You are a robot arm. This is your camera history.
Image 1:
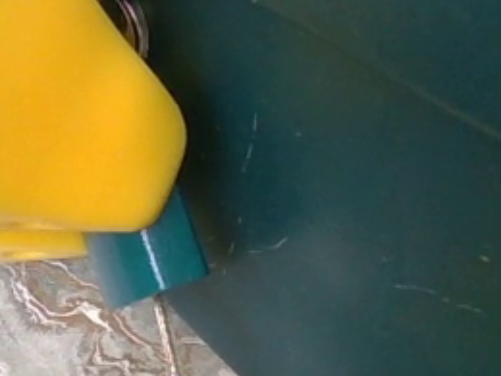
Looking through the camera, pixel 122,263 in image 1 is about 3.8 inches away.
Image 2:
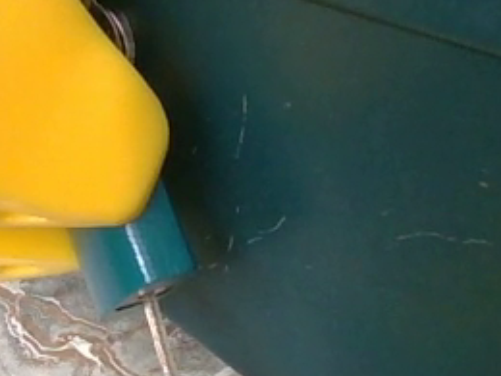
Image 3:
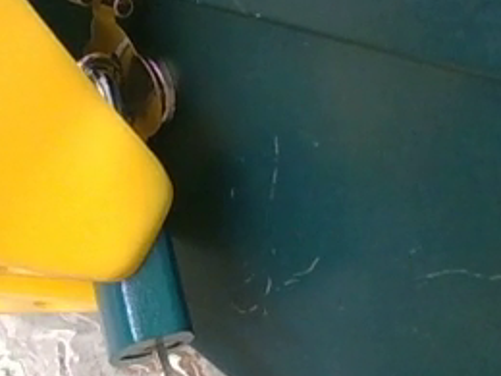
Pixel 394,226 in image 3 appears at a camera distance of 3.4 inches.
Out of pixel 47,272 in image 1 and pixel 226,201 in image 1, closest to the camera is pixel 226,201 in image 1.
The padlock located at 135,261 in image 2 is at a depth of 3.7 inches.
